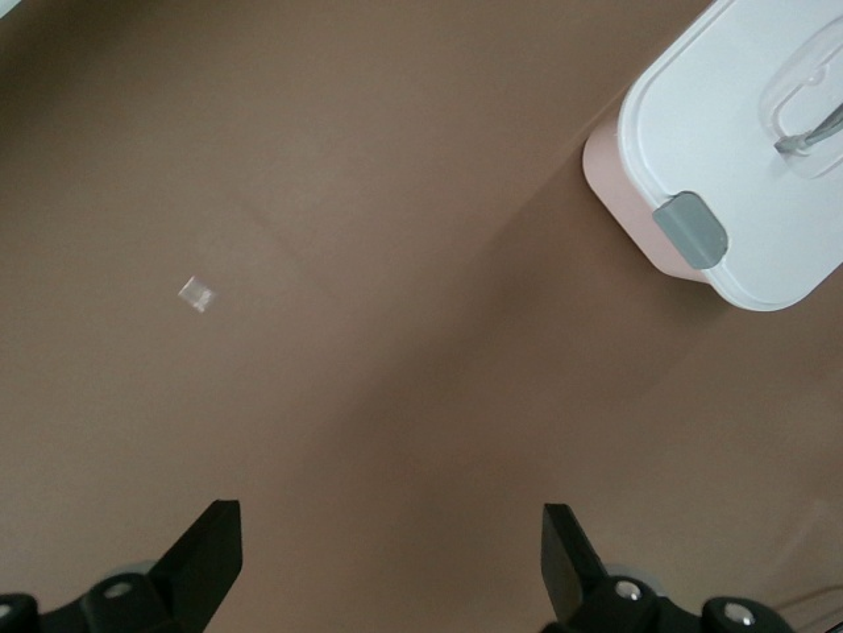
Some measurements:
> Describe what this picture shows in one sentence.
A black two-fingered gripper is above a plain brown surface, with a pale pink container with a white lid at the upper right and a small, shiny, clear square lying to the left.
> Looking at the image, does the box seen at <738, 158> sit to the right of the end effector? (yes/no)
Yes
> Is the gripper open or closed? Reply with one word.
Open
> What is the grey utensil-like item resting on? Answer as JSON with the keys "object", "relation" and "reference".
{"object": "grey utensil-like item", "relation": "on", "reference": "white lid"}
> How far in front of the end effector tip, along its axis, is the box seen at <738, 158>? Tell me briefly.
24.6 cm ahead.
